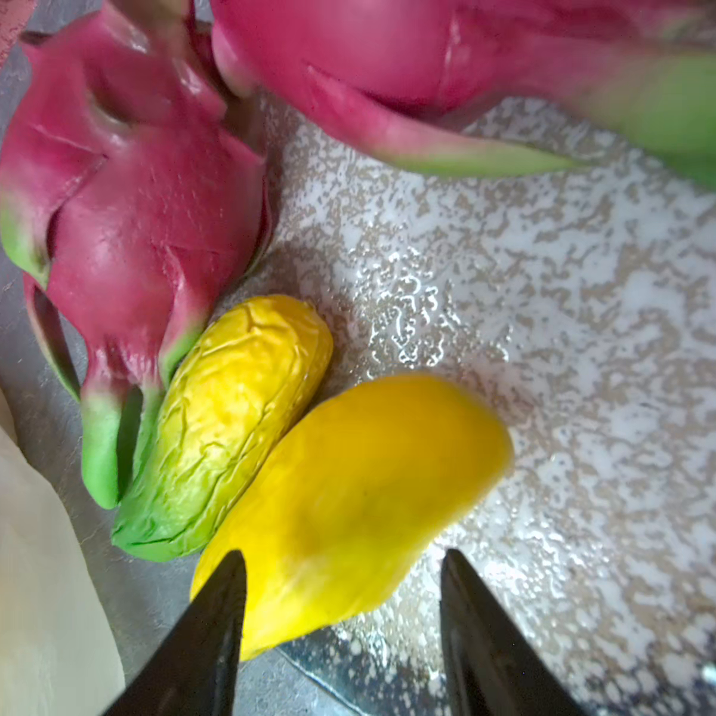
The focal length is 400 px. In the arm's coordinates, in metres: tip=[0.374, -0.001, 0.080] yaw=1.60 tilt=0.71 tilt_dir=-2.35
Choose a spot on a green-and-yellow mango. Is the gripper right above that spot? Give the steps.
Green-and-yellow mango: pixel (223, 428)
Going straight down, the gripper lands at: (362, 557)
Error right in the image ≈ -0.054 m
Error up in the image ≈ 0.028 m
Image right, in the arm's axes = (cos(yaw), sin(yaw)) = (cos(1.60), sin(1.60)) = (-0.029, 1.000)
Image up, in the arm's axes = (-sin(yaw), cos(yaw)) = (-1.000, -0.029)
Move = error right × image right + error up × image up = -0.054 × (-0.029, 1.000) + 0.028 × (-1.000, -0.029) = (-0.026, -0.055) m
Target = tip + move = (0.374, -0.001) + (-0.026, -0.055) = (0.348, -0.056) m
Distance to move = √((-0.026)² + (-0.055)²) = 0.061 m
Lined up (within 0.02 m)? 0.061 ≥ 0.02, so no
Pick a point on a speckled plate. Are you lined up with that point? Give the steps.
Speckled plate: pixel (639, 371)
Going straight down, the gripper lands at: (362, 557)
Error right in the image ≈ 0.065 m
Error up in the image ≈ 0.046 m
Image right, in the arm's axes = (cos(yaw), sin(yaw)) = (cos(1.60), sin(1.60)) = (-0.029, 1.000)
Image up, in the arm's axes = (-sin(yaw), cos(yaw)) = (-1.000, -0.029)
Move = error right × image right + error up × image up = 0.065 × (-0.029, 1.000) + 0.046 × (-1.000, -0.029) = (-0.048, 0.064) m
Target = tip + move = (0.374, -0.001) + (-0.048, 0.064) = (0.326, 0.063) m
Distance to move = √((-0.048)² + 0.064²) = 0.080 m
Lined up (within 0.02 m)? 0.080 ≥ 0.02, so no
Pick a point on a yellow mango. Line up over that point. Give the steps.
Yellow mango: pixel (358, 495)
Going straight down, the gripper lands at: (362, 557)
Error right in the image ≈ -0.001 m
Error up in the image ≈ 0.015 m
Image right, in the arm's axes = (cos(yaw), sin(yaw)) = (cos(1.60), sin(1.60)) = (-0.029, 1.000)
Image up, in the arm's axes = (-sin(yaw), cos(yaw)) = (-1.000, -0.029)
Move = error right × image right + error up × image up = -0.001 × (-0.029, 1.000) + 0.015 × (-1.000, -0.029) = (-0.015, -0.001) m
Target = tip + move = (0.374, -0.001) + (-0.015, -0.001) = (0.359, -0.002) m
Distance to move = √((-0.015)² + (-0.001)²) = 0.015 m
Already lined up (within 0.02 m)? 0.015 < 0.02, so yes
